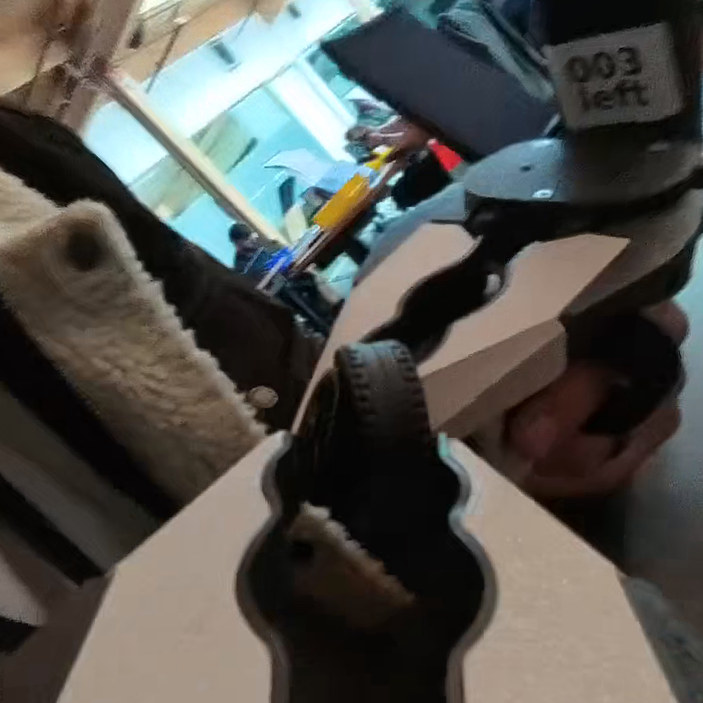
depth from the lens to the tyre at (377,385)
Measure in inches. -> 5.4 inches
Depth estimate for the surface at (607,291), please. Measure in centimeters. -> 16.9 centimeters
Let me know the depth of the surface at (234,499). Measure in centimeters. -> 10.9 centimeters
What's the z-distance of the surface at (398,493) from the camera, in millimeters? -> 135 millimeters
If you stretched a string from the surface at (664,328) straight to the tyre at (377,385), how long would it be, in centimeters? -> 11.1 centimeters
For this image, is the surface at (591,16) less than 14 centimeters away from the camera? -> no
